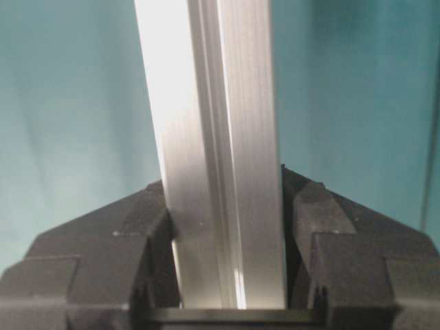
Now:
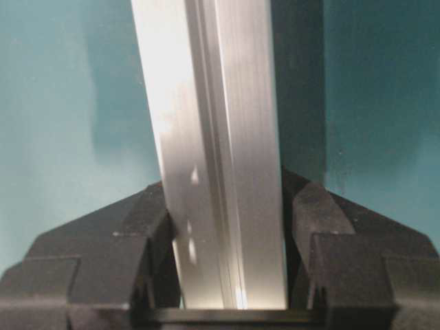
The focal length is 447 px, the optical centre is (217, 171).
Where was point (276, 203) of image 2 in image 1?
moved
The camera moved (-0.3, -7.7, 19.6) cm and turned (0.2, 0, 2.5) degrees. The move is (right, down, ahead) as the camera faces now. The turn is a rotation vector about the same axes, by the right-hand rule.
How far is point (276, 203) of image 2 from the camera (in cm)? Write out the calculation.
Match in image 1: it moved, so can't triangulate
Estimated depth ≈ 11.3 cm
